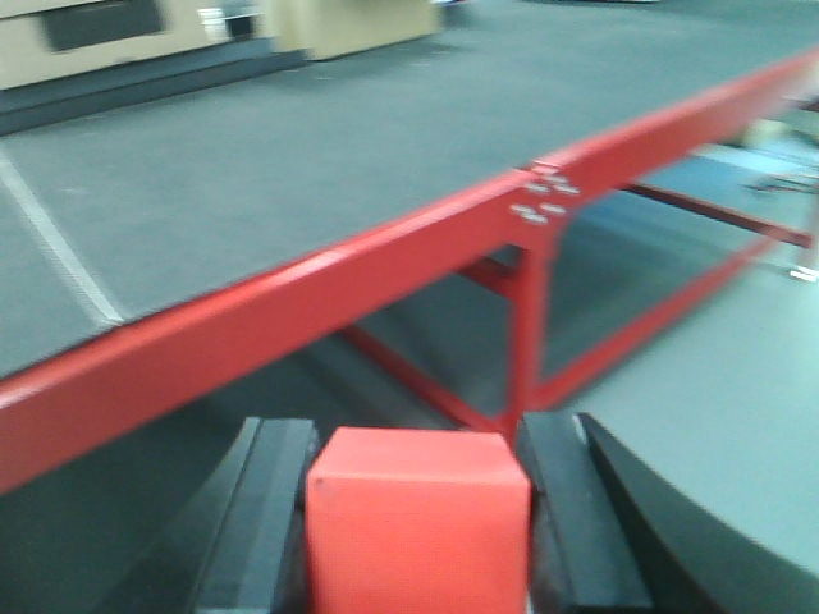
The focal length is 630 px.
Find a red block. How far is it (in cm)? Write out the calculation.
Position in the image: (416, 537)
Edge pixels: (306, 520), (530, 520)
Size in pixels = 530 - 306 = 224 px
Physical size ≈ 3.4 cm
Depth = focal length · physical size / size in pixels = 630 · 3.4 / 224 = 9.6 cm
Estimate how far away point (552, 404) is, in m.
1.554
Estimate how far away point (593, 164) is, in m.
1.006
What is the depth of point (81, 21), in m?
1.198
